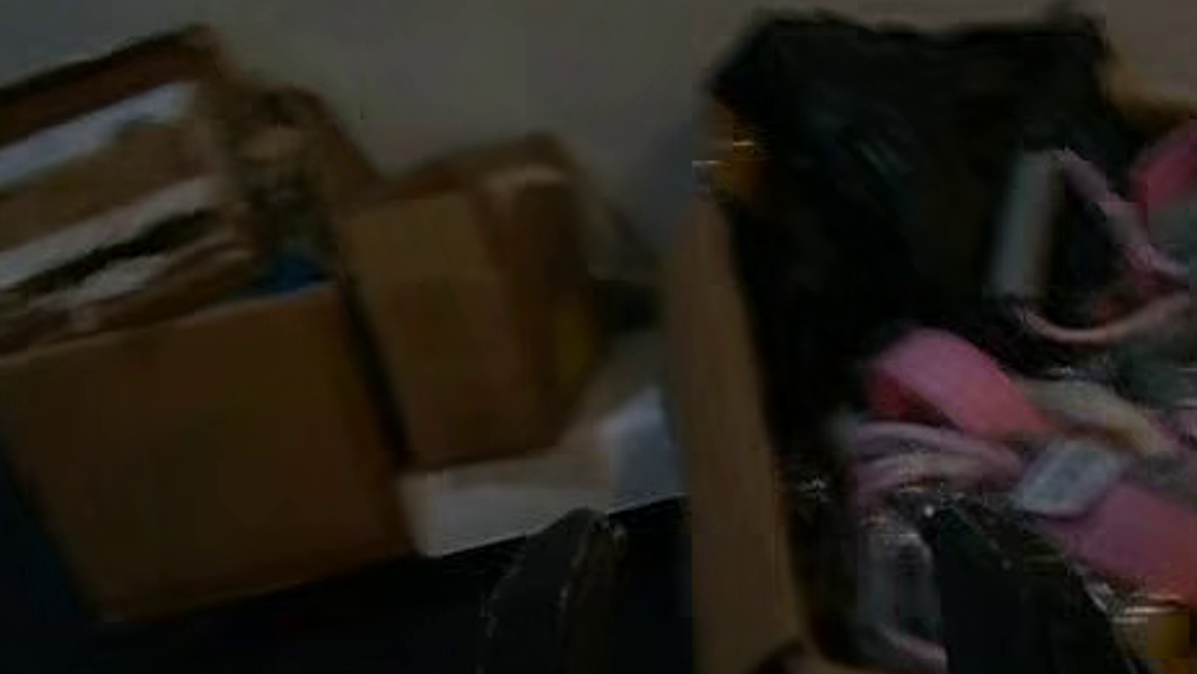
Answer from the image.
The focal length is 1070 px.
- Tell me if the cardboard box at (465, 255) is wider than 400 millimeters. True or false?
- false
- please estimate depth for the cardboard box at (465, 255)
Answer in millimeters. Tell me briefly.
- Seen from the camera, the cardboard box at (465, 255) lies at a depth of 747 millimeters.
